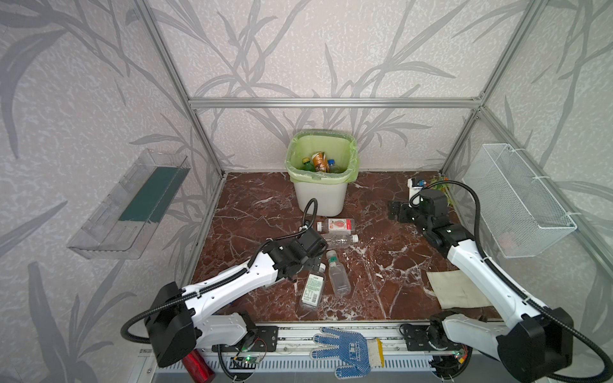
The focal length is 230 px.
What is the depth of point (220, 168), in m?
1.253
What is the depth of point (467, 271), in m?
0.518
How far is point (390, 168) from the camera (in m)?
1.289
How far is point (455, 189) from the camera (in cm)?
121.0
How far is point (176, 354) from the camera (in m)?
0.425
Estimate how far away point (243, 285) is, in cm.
47.3
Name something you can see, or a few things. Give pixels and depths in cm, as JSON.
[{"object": "beige striped oven mitt", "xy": [447, 286], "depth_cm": 85.6}, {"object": "green circuit board", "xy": [242, 359], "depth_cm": 71.8}, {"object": "blue dotted work glove", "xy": [364, 354], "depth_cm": 71.8}]
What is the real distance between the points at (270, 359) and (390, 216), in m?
0.575
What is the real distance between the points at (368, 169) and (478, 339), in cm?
88.2
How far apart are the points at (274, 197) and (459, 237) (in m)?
0.803
